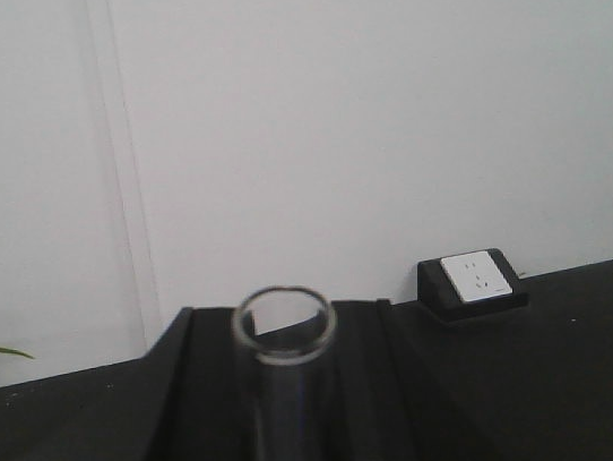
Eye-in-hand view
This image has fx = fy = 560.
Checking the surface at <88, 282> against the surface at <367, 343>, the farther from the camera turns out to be the surface at <88, 282>.
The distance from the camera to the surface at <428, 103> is 85 cm.
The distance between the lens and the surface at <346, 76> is 80 cm.
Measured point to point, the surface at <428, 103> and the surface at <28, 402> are 70 cm apart.
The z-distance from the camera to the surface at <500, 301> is 89 cm.
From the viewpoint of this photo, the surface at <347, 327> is 11 cm away.
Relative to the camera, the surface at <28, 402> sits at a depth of 74 cm.
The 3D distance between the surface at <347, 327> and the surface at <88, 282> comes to 73 cm.
